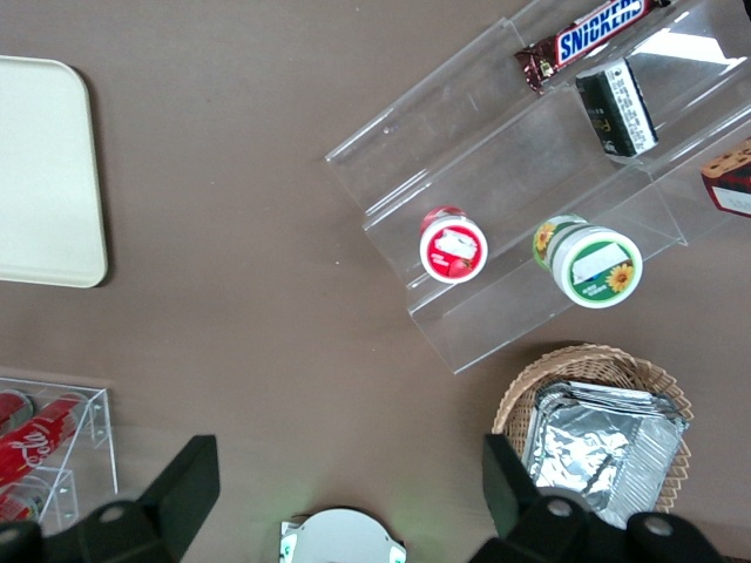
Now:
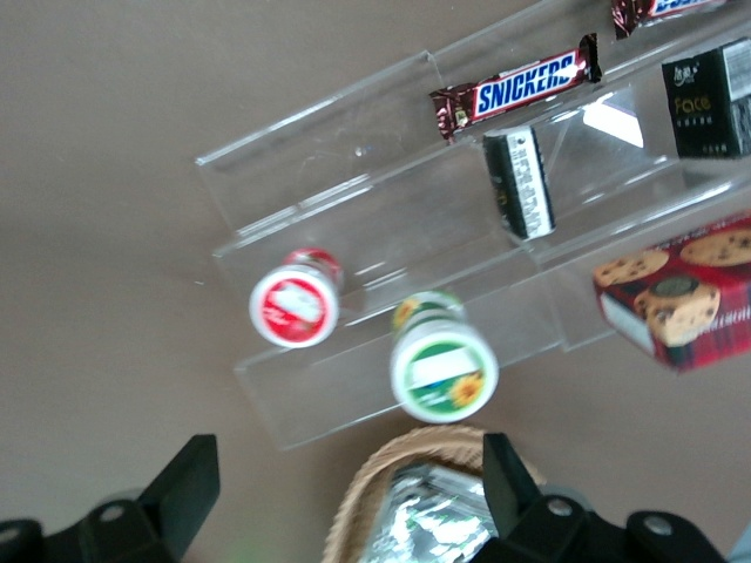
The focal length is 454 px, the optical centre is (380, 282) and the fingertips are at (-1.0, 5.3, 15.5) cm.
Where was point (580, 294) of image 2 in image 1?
[688, 195]
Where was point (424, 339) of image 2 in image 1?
[579, 242]
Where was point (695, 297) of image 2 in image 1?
out of view
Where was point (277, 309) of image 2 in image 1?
[442, 253]
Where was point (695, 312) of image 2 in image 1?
out of view
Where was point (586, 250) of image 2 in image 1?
[690, 154]
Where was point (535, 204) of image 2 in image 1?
[638, 124]
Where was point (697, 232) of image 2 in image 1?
out of view
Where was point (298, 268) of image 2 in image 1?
[450, 217]
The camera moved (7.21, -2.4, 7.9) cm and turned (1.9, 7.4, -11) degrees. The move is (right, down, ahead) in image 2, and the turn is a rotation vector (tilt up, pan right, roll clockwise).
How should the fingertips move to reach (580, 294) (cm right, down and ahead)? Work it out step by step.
In image 1: (688, 195)
Lens distortion: small, but the parallax is too slight for a reliable depth
Depth by eye ~ 32.1 cm
Right of the camera = (x - centre x) * depth / focal length = (580 - 380) * 32.1 / 454 = 14.1 cm
Down from the camera = (y - centre y) * depth / focal length = (294 - 282) * 32.1 / 454 = 0.8 cm
Offset = (right, down, depth) - fingertips = (14.1, 0.8, 32.1) - (-1.0, 5.3, 15.5) = (15.1, -4.5, 16.6) cm
Between the fingers? no
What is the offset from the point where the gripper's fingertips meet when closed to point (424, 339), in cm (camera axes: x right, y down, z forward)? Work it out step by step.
In image 1: (579, 242)
Lens distortion: small
Corrected for the turn = (579, 242) rotated by (-1.9, -7.4, 11) degrees = (515, 290)
Disparity in x = 515 - 424 = 91 px
Pixels from centre = 515 - 380 = 135 px
Depth = (focal length * move right - pixels from centre * move ahead) / disparity = (454 * 7.21 - 135 * 7.9) / 91 = (3273.34 - 1066.5) / 91 = 2206.84 / 91 = 24.3 cm
Right of the camera = (x - centre x) * depth / focal length = (424 - 380) * 24.3 / 454 = 2.4 cm
Down from the camera = (y - centre y) * depth / focal length = (339 - 282) * 24.3 / 454 = 3.1 cm
Offset = (right, down, depth) - fingertips = (2.4, 3.1, 24.3) - (-1.0, 5.3, 15.5) = (3.4, -2.2, 8.8) cm
Between the fingers? no
